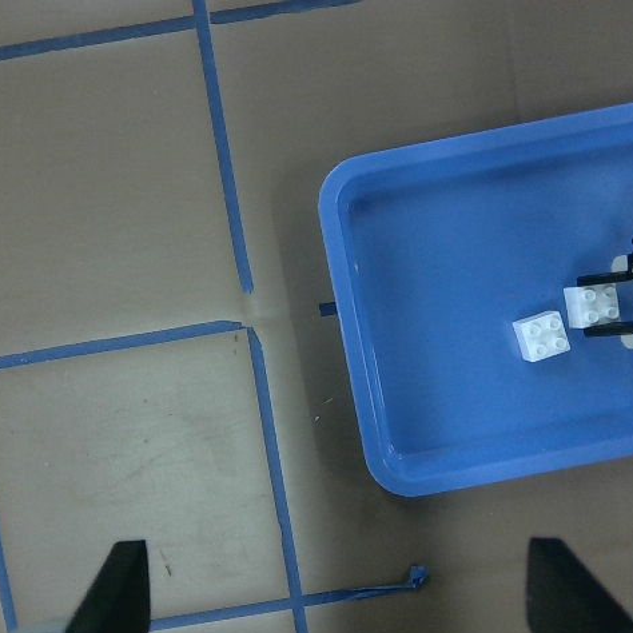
### If I poke the block at pixel (540,333) on its left side, will it slide toward the centre of the photo?
a: yes b: no
b: no

### Which half of the frame is the worse place to drop a tool that must not touch the block at pixel (540,333), left or right?
a: right b: left
a: right

